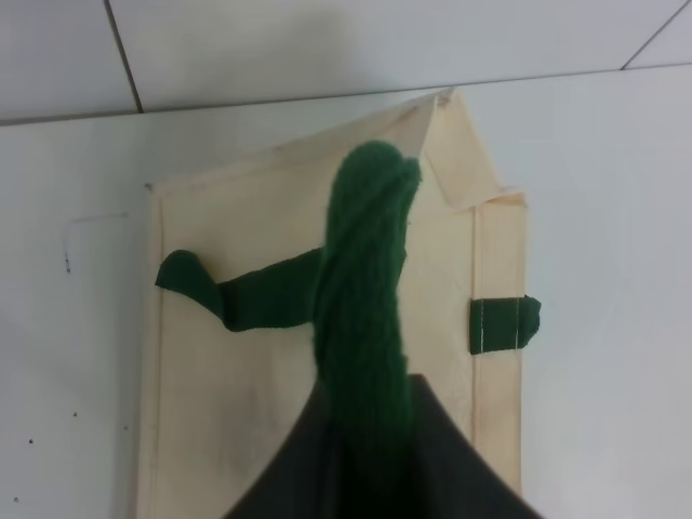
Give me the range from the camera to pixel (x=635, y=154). Roughly 552 millimetres.
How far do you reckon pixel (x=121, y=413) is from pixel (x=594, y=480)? Somewhere around 341 millimetres.
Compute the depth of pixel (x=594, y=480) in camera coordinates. I'd estimate 480 millimetres.
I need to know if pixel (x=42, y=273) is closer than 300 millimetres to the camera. No.
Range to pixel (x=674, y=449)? The depth is 492 millimetres.
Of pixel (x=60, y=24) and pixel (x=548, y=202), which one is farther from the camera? Looks like pixel (x=548, y=202).
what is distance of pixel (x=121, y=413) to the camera It's about 464 millimetres away.
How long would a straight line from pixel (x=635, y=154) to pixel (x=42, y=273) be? approx 476 millimetres
